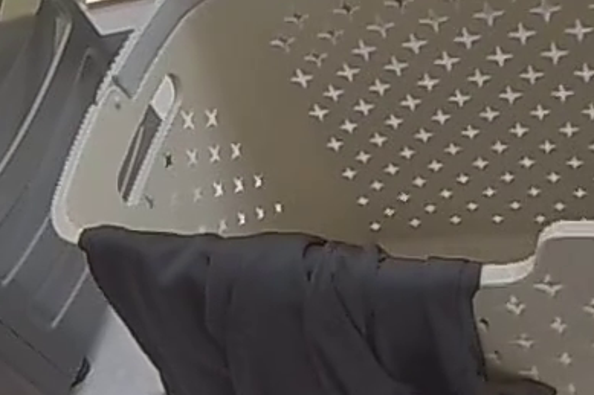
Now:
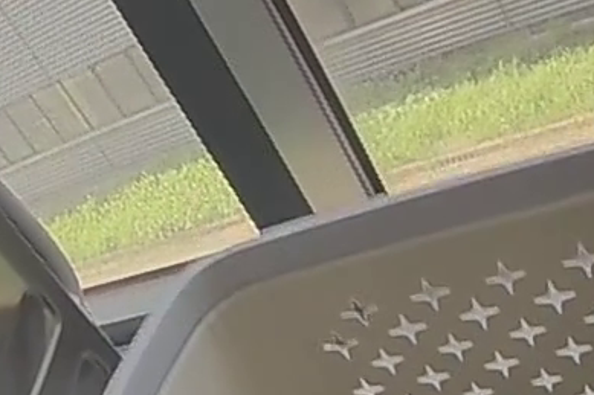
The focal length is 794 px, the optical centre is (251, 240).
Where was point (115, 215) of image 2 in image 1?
out of view
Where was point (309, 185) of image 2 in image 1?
out of view
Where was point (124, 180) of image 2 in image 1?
out of view
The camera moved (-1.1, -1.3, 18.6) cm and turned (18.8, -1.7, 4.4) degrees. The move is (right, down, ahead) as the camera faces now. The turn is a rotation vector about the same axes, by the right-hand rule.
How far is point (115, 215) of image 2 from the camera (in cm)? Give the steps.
Match in image 1: out of view, so can't triangulate
Estimated depth ~ 102.5 cm
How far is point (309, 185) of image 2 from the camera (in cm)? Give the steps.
Match in image 1: out of view, so can't triangulate
Estimated depth ~ 77.3 cm
